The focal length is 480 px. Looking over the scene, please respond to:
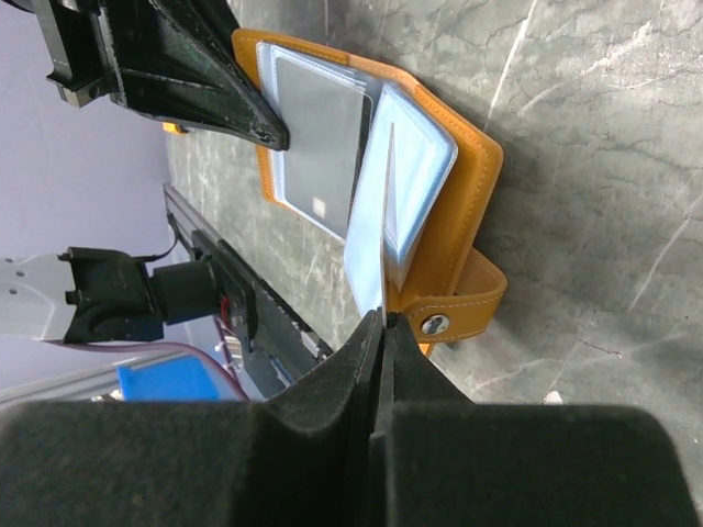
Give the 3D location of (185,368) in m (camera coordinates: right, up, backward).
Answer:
(-0.254, -0.162, -0.767)

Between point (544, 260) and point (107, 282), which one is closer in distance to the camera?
point (544, 260)

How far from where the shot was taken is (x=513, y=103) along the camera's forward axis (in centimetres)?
15.4

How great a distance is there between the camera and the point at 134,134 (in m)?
0.719

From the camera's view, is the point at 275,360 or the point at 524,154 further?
the point at 275,360

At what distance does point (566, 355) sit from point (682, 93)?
8.7 centimetres

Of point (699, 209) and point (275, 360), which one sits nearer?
point (699, 209)

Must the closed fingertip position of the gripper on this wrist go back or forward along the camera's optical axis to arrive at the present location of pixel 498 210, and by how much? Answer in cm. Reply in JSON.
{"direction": "forward", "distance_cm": 2.0}

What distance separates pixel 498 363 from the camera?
185mm

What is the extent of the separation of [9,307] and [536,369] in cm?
42.1

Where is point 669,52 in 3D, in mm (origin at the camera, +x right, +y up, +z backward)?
(78, 52, -108)

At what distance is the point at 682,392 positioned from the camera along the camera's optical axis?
121 millimetres

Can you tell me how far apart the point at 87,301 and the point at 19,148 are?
0.347m

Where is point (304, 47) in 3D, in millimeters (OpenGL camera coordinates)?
(-20, 96, -214)

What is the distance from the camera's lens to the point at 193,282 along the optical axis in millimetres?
510

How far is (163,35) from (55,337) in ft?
1.052

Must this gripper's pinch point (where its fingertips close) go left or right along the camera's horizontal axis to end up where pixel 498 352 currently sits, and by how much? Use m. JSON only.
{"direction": "right", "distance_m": 0.047}

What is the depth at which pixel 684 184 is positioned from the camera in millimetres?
111

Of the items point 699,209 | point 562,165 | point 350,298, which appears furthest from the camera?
point 350,298

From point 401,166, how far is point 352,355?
98 millimetres

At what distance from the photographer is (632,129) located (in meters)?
0.120

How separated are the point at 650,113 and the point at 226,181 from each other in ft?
1.350

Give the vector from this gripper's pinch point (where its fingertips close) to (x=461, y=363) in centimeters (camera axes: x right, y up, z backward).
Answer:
(3.7, -2.6, -5.6)

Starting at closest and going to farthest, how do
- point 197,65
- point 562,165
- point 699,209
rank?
1. point 699,209
2. point 562,165
3. point 197,65

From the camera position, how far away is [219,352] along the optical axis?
2.145 feet

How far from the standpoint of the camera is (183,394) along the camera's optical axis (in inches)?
27.15

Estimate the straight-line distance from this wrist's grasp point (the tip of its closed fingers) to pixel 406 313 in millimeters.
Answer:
7
